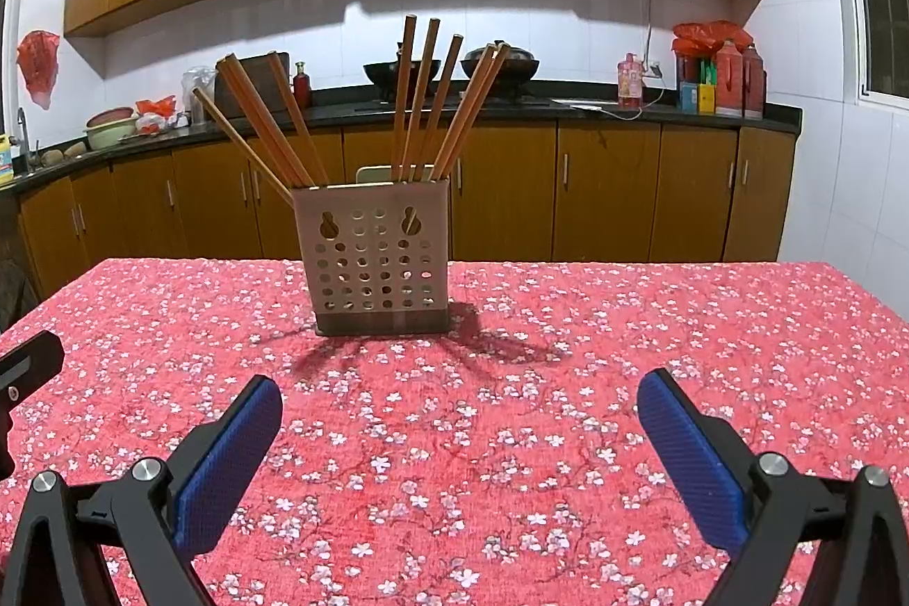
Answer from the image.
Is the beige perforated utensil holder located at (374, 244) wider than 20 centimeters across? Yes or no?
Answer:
no
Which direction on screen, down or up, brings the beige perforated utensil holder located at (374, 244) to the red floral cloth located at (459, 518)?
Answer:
down
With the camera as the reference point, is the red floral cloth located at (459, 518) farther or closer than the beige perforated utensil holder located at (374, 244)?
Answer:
closer
